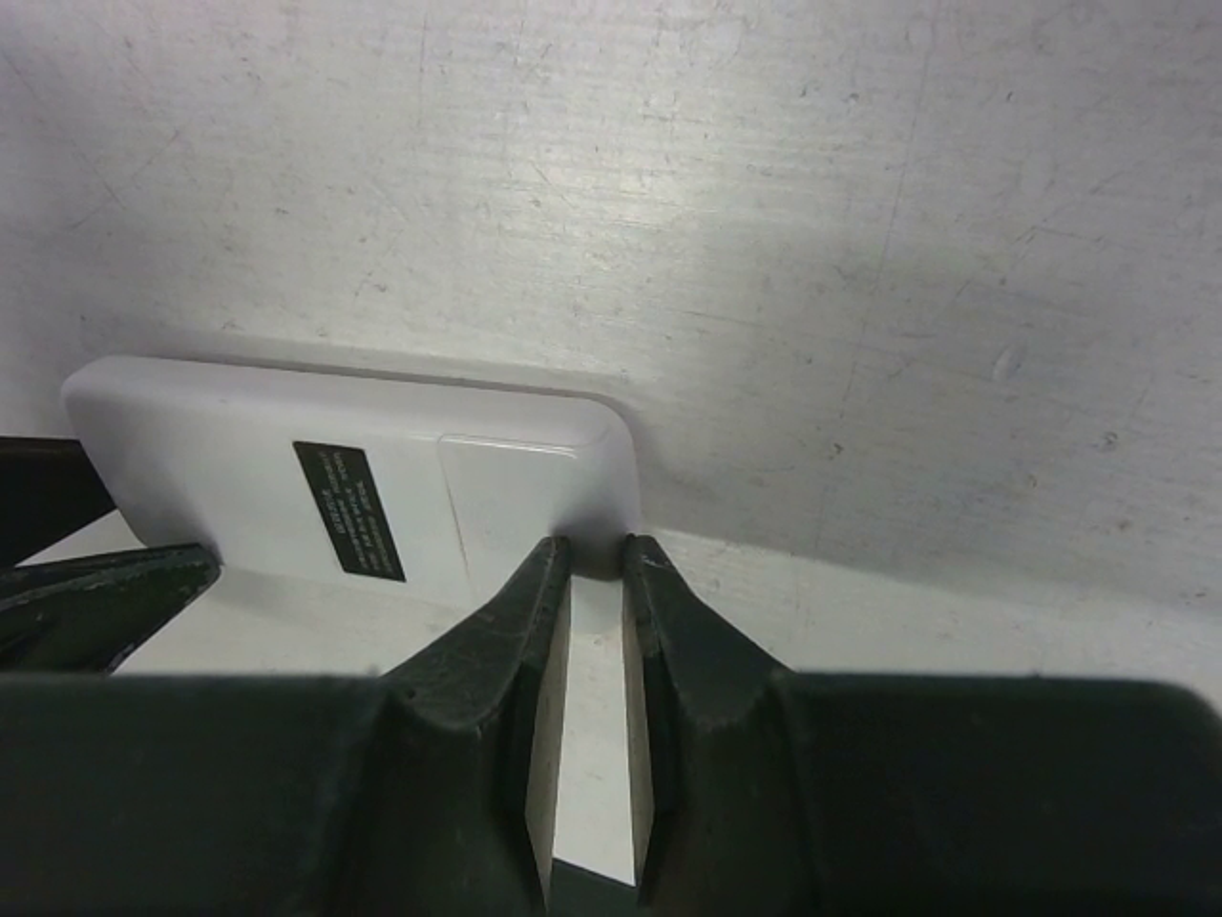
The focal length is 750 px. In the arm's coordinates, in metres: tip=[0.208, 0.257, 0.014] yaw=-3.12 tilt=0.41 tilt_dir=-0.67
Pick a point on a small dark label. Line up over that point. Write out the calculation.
Small dark label: at (337, 469)
Spot straight below the gripper: (592, 550)
Gap right in the image ≈ -0.055 m
Gap up in the image ≈ 0.010 m
Image right, in the arm's axes = (cos(yaw), sin(yaw)) = (cos(-3.12), sin(-3.12)) = (-1.000, -0.022)
Image up, in the arm's axes = (-sin(yaw), cos(yaw)) = (0.022, -1.000)
Move = gap right × image right + gap up × image up = -0.055 × (-1.000, -0.022) + 0.010 × (0.022, -1.000) = (0.055, -0.009) m
Target = tip + move = (0.208, 0.257) + (0.055, -0.009) = (0.263, 0.248) m
Length of the move = √(0.055² + (-0.009)²) = 0.056 m
Lined up before the move (within 0.02 m)? 0.056 ≥ 0.02, so no
